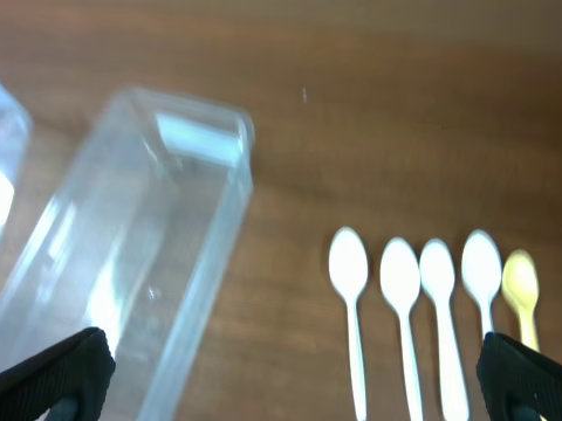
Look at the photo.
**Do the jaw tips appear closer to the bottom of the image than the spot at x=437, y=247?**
Yes.

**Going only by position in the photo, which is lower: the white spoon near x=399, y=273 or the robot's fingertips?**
In the photo, the robot's fingertips appear lower than the white spoon near x=399, y=273.

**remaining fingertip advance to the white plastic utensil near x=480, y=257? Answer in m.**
0.241 meters in the pointing direction.

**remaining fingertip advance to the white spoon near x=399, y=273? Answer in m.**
0.232 meters in the pointing direction.

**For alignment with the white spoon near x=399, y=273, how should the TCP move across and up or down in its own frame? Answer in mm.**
Go 99 millimeters to the right and 134 millimeters down.

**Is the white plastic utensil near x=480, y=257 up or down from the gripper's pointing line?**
It's down.

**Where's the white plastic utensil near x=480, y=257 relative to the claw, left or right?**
Right, that's it.

